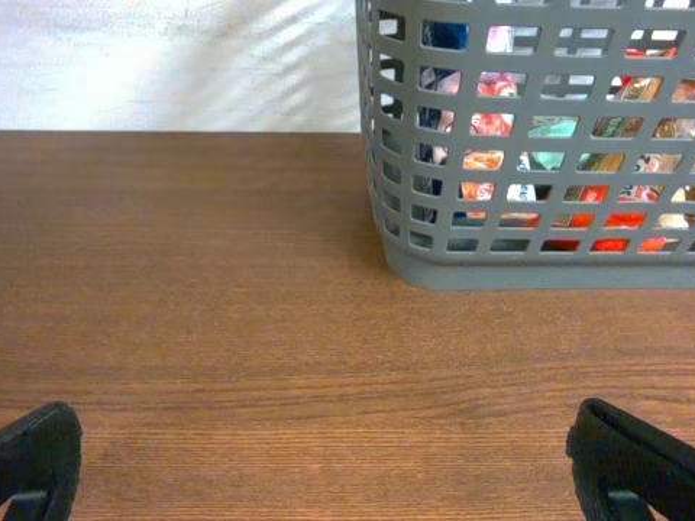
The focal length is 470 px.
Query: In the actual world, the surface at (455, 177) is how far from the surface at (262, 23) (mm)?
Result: My estimate is 361mm.
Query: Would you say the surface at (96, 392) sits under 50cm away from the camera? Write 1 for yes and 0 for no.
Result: 1
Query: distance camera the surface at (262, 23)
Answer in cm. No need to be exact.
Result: That's 53cm.
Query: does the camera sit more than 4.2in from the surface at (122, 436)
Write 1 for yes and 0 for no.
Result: 1
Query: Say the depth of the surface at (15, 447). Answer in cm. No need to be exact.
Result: 7cm or so.
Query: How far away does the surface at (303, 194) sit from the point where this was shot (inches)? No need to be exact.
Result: Around 19in.
